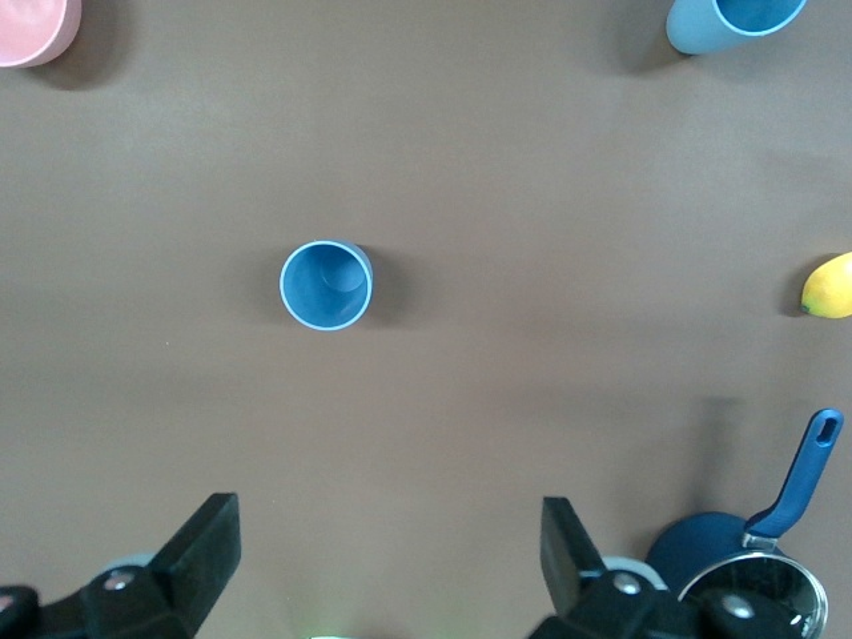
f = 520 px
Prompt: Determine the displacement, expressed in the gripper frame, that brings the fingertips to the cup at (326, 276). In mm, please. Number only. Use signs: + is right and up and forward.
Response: (-94, 63, 390)

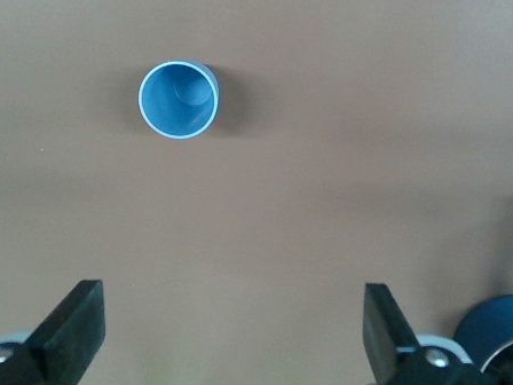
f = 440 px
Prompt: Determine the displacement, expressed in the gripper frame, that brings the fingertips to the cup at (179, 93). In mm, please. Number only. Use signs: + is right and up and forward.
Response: (-93, 63, 390)

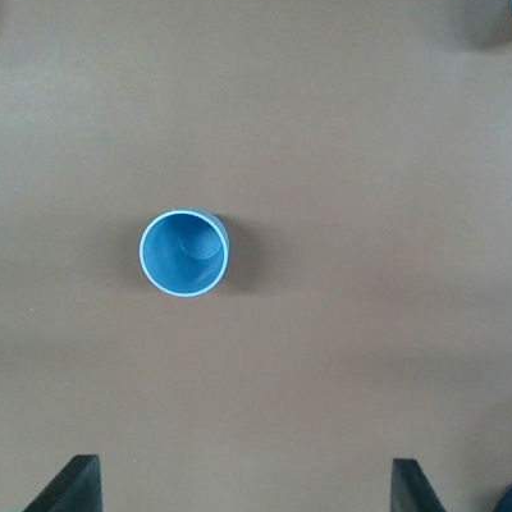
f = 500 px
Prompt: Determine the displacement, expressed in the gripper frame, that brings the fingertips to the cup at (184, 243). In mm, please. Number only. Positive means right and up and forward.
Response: (-93, 66, 390)

